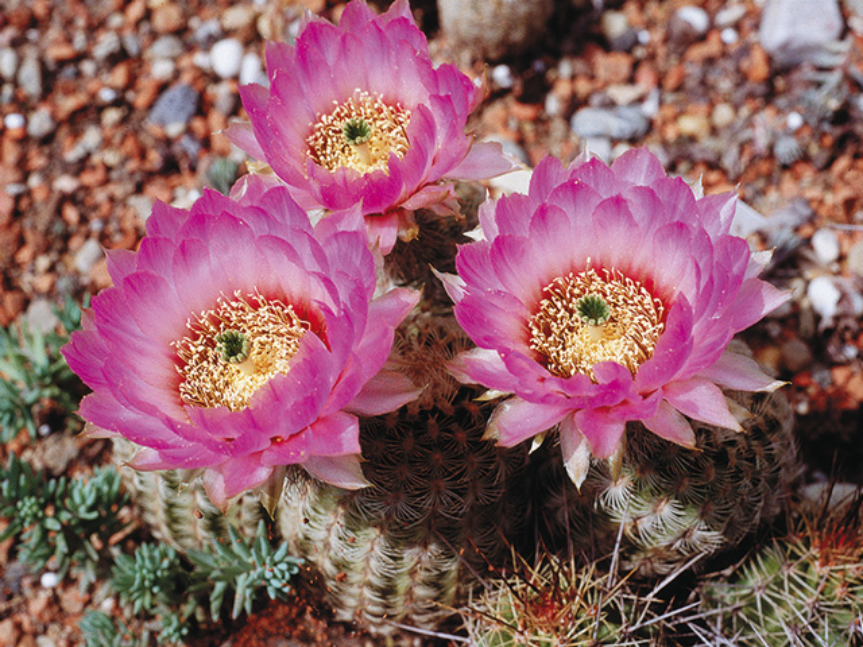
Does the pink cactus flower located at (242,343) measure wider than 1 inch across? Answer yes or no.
Yes.
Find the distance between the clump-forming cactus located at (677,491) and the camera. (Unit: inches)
~11.5 inches.
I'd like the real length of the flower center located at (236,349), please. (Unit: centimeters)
~3.0 centimeters.
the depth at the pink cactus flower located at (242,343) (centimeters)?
~27.7 centimeters.
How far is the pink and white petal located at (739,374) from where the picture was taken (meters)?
~0.264 meters.
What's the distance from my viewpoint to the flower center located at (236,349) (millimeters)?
~277 millimeters.
